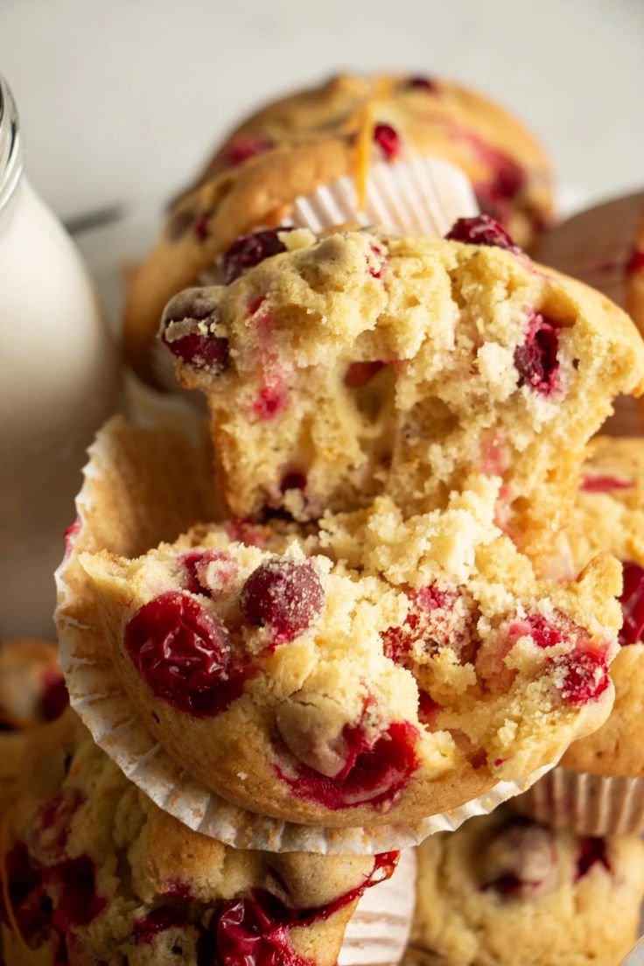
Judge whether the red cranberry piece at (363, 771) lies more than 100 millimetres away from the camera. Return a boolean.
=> True
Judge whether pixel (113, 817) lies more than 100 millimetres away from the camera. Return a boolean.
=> True
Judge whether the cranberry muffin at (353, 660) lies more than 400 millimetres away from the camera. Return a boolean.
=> False
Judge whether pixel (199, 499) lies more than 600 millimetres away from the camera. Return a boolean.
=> False
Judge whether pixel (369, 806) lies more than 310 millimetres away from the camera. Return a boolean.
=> False
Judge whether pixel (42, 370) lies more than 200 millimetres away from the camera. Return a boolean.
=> True
